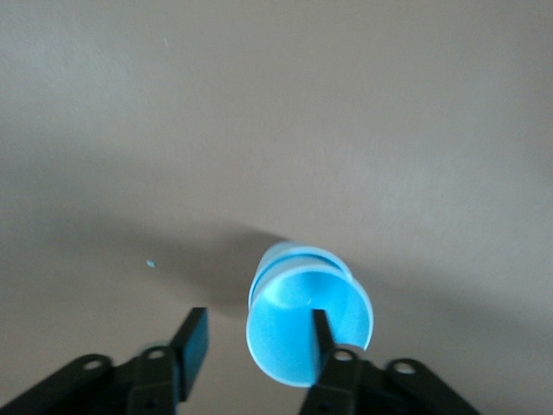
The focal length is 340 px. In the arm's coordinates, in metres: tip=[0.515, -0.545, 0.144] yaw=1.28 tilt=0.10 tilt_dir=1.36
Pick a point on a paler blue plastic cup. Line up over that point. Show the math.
Paler blue plastic cup: at (281, 349)
Going straight down, the gripper lands at: (255, 301)
Error right in the image ≈ 0.015 m
Error up in the image ≈ -0.030 m
Image right, in the arm's axes = (cos(yaw), sin(yaw)) = (cos(1.28), sin(1.28)) = (0.287, 0.958)
Image up, in the arm's axes = (-sin(yaw), cos(yaw)) = (-0.958, 0.287)
Move = error right * image right + error up * image up = 0.015 * (0.287, 0.958) + (-0.030) * (-0.958, 0.287) = (0.033, 0.006) m
New position = tip + move = (0.515, -0.545) + (0.033, 0.006) = (0.548, -0.539) m
Length of the move = sqrt(0.033^2 + 0.006^2) = 0.034 m
Lined up before the move (within 0.02 m)? 0.034 >= 0.02, so no
